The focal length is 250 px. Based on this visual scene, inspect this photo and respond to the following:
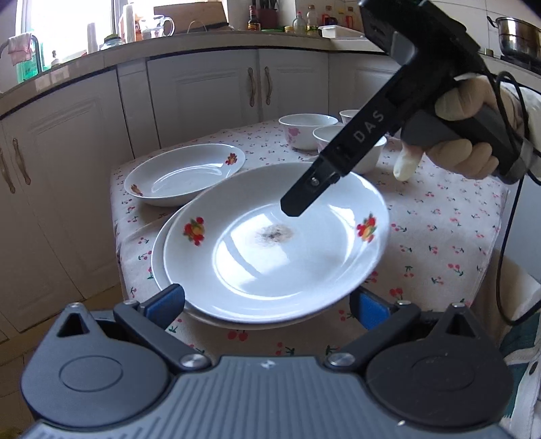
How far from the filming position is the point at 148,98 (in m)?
0.595

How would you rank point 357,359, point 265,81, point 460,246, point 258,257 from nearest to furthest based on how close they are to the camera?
1. point 357,359
2. point 258,257
3. point 460,246
4. point 265,81

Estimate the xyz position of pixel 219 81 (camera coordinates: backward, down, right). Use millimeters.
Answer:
(-706, -463, -159)

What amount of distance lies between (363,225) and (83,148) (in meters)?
0.721

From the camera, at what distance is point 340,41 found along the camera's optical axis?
2.520ft

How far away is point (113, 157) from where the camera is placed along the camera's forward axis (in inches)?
24.02

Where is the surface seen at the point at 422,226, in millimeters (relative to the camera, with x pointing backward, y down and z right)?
(-242, 1, 170)

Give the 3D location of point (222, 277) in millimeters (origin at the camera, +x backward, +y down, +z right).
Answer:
(-172, 36, -32)

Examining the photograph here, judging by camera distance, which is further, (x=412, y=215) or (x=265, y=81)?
(x=265, y=81)

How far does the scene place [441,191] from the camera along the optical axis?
0.303 meters

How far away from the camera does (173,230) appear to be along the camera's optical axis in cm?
17.7

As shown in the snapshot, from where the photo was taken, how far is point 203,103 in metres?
0.710

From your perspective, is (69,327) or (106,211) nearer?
(69,327)

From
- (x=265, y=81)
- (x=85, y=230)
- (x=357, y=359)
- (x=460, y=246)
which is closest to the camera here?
(x=357, y=359)

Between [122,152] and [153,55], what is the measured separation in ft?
0.964

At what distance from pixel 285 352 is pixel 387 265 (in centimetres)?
11.9

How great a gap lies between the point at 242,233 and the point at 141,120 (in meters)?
0.620

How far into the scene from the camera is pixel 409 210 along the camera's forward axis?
268 mm

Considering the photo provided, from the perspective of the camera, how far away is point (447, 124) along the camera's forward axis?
116 mm

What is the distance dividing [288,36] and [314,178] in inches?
33.32

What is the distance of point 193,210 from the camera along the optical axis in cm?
19.8

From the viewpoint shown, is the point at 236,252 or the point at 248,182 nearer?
the point at 236,252

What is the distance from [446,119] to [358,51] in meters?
0.941
